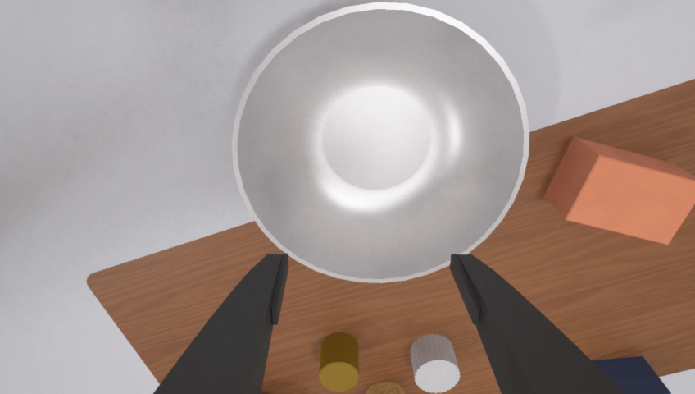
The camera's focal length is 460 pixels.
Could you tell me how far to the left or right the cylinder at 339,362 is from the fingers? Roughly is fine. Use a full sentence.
Measured left/right from the fingertips, the cylinder at 339,362 sits 12 mm left.

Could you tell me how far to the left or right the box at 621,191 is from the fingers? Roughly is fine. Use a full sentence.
Measured left/right from the fingertips, the box at 621,191 sits 156 mm right.

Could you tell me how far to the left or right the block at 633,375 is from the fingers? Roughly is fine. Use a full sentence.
Measured left/right from the fingertips, the block at 633,375 sits 217 mm right.

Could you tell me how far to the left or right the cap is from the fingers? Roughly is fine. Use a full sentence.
Measured left/right from the fingertips, the cap sits 59 mm right.

